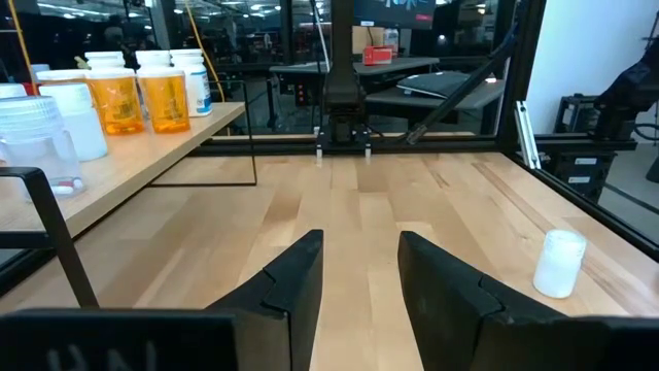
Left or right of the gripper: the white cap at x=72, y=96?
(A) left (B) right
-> A
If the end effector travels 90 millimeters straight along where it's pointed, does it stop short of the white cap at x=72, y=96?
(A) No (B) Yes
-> B
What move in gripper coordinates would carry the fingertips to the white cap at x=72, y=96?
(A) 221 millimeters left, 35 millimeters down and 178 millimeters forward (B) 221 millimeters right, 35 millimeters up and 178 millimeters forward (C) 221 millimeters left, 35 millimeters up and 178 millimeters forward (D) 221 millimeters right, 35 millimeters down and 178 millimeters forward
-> C
